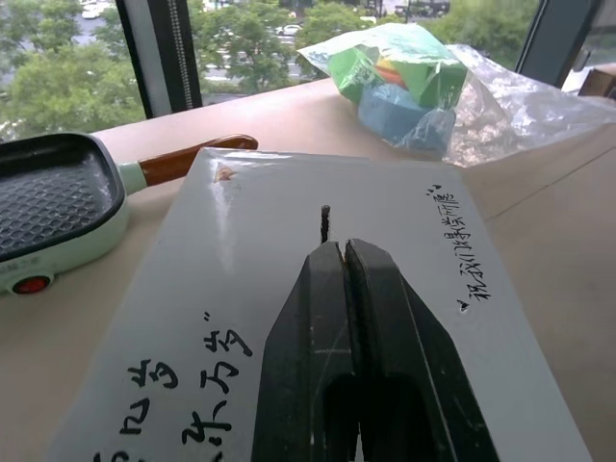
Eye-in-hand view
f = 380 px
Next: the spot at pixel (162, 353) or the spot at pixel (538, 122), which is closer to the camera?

the spot at pixel (162, 353)

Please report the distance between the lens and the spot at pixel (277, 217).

about 0.142 m

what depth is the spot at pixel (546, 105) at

about 0.557 m

